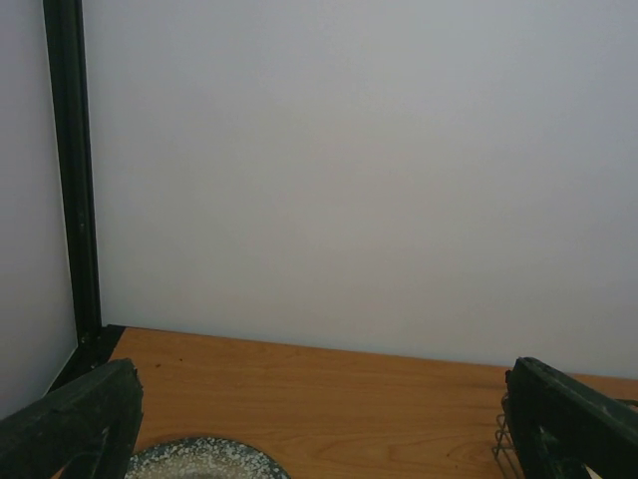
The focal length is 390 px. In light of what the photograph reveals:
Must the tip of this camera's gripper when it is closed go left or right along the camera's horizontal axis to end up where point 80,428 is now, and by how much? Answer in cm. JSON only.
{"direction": "left", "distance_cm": 4.5}

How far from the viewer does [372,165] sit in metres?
0.57

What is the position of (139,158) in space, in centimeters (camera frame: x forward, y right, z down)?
(54.3, -24.8, -11.6)

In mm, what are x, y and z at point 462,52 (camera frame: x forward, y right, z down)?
(510, 193, -248)

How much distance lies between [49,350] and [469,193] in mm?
667

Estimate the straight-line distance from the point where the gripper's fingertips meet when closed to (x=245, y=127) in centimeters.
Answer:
48.9

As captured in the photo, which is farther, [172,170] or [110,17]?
[172,170]

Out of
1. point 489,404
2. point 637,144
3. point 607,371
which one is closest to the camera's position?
point 637,144

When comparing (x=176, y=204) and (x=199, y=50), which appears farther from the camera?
(x=176, y=204)

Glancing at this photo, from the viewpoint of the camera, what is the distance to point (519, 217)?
2.057ft

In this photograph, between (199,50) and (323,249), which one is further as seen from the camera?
(323,249)

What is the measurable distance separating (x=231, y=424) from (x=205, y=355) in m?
0.14

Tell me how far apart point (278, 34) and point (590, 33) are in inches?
16.20

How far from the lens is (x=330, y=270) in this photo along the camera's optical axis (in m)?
0.65

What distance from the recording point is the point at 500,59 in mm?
517

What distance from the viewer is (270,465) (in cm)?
47.4

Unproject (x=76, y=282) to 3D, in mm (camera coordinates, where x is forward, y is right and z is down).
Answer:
(602, -373, 66)

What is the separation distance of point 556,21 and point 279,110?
379 mm

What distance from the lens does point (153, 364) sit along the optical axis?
0.59 m

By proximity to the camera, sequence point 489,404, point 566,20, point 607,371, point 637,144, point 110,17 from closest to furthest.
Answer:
1. point 110,17
2. point 566,20
3. point 637,144
4. point 489,404
5. point 607,371

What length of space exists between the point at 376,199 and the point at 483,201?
0.17 metres

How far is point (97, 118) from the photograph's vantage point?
516 mm

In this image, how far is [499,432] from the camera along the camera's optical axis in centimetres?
61.3

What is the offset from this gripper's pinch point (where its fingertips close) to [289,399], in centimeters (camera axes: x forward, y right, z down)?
(49.8, -4.1, 20.7)

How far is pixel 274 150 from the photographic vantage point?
551 millimetres

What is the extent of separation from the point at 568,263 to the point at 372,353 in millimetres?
380

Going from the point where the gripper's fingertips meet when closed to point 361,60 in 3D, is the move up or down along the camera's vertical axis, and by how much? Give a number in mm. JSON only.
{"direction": "up", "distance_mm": 270}
